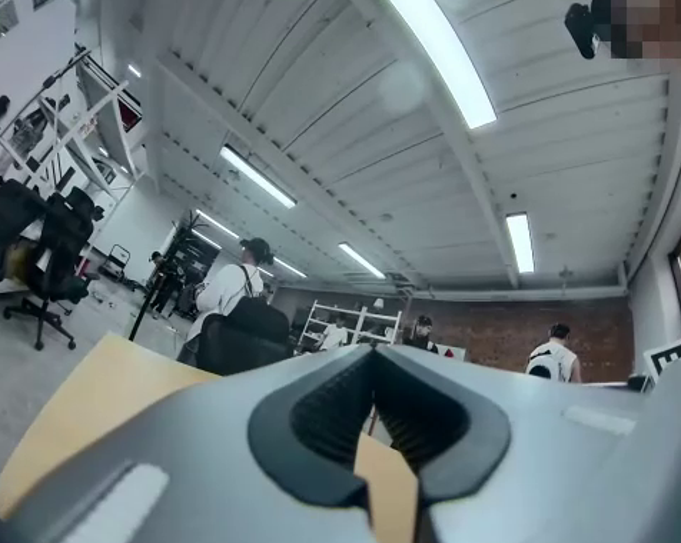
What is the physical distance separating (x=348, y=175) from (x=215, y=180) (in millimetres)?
2466

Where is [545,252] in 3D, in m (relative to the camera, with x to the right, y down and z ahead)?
(2.356, -0.160, 1.843)

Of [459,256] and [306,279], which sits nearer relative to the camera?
[459,256]

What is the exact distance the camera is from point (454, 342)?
9.915ft

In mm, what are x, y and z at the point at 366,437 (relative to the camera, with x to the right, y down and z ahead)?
(75, 601, 688)

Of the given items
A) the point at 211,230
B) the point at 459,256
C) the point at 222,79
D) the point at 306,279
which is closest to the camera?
the point at 222,79

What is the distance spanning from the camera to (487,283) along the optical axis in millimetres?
3018

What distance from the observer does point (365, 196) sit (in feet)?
7.434

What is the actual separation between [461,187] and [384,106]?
38.23 inches

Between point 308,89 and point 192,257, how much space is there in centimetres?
376.4

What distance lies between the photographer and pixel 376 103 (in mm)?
1242

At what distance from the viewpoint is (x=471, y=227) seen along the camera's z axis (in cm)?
204.9

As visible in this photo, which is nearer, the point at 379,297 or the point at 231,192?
the point at 231,192

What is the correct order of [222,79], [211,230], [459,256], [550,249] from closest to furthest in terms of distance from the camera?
[222,79] → [550,249] → [459,256] → [211,230]

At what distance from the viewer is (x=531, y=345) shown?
2179 mm

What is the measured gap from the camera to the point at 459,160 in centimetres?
122.2

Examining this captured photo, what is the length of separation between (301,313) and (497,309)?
3770 mm

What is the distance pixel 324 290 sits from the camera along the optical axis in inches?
183.53

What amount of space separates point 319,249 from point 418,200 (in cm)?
249.7

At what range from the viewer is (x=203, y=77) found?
144.0 cm

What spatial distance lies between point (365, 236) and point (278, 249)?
2554 millimetres

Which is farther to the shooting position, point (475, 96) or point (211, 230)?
point (211, 230)

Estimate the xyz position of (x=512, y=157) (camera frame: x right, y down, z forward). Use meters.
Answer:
(1.246, -0.817, 1.142)
